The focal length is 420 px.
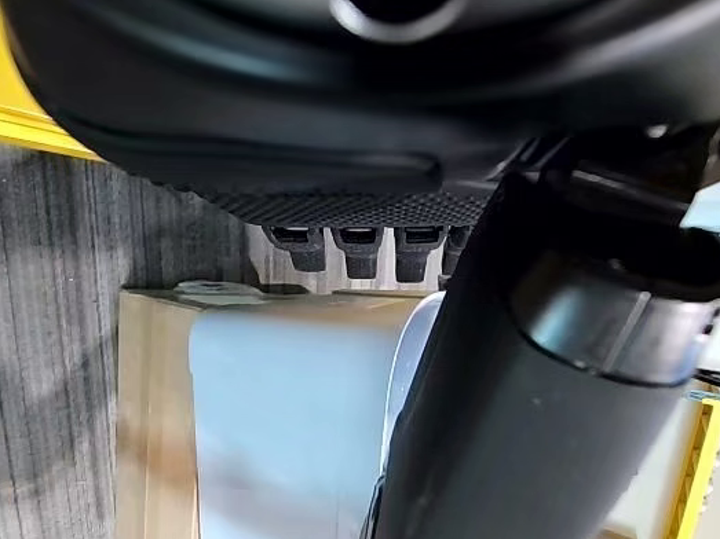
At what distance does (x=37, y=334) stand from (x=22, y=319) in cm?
2.6

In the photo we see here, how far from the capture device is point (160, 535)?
0.565 meters

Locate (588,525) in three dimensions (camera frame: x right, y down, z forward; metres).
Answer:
(0.035, 0.039, 0.058)

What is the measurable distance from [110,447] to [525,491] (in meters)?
0.726

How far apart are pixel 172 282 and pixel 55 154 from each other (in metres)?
0.221

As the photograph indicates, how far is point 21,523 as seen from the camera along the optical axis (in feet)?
1.765

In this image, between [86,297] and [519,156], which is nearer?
[519,156]

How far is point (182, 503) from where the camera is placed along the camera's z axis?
0.533m

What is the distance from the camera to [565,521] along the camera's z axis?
0.189ft

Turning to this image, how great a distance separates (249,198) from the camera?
0.090 m

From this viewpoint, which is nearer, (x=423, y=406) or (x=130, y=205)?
(x=423, y=406)

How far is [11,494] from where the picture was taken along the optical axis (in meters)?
0.529

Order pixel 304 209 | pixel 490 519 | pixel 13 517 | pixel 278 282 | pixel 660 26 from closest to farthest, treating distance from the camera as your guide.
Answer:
pixel 660 26, pixel 490 519, pixel 304 209, pixel 13 517, pixel 278 282

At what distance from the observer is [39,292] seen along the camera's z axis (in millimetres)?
548

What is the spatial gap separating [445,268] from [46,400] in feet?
2.036

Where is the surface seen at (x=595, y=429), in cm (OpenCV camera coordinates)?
(3.1, 2.1, 5.1)

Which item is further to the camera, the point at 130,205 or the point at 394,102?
the point at 130,205

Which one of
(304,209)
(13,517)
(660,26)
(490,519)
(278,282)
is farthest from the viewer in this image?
(278,282)

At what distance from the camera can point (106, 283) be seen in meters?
0.608

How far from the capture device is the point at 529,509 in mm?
58

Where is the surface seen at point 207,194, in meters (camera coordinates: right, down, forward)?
(-0.026, -0.013, 0.076)

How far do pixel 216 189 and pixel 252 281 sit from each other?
766 mm

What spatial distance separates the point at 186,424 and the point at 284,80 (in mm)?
569
